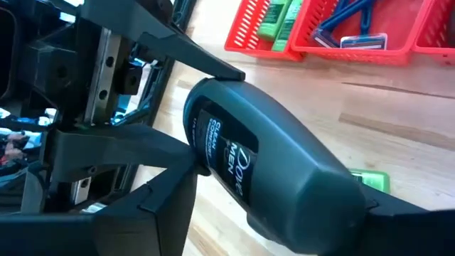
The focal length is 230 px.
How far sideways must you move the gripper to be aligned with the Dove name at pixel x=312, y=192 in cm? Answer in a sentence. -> The left-right offset of the Dove name at pixel x=312, y=192 with respect to the end effector is 1.1 cm to the right.
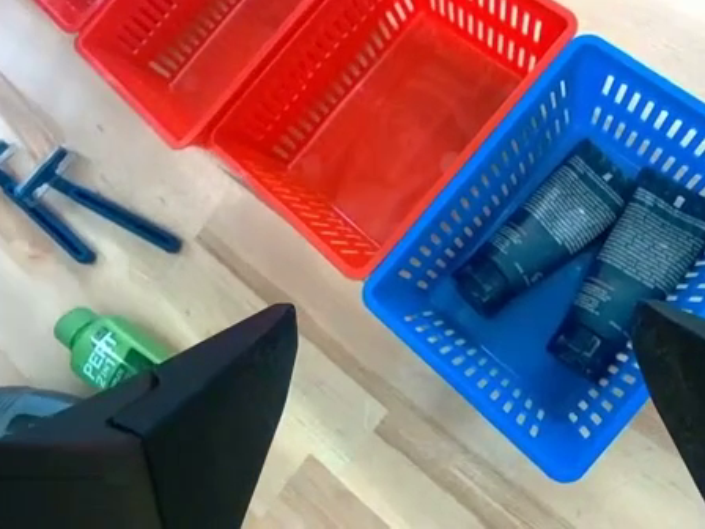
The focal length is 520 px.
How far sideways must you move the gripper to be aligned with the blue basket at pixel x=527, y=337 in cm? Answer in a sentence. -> The left-right offset of the blue basket at pixel x=527, y=337 with respect to the end effector is 3.9 cm to the right.
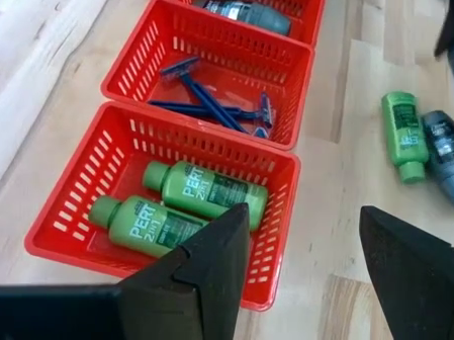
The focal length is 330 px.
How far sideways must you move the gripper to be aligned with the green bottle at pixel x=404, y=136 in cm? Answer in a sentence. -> The left-right offset of the green bottle at pixel x=404, y=136 with respect to the end effector is 12.0 cm to the right.
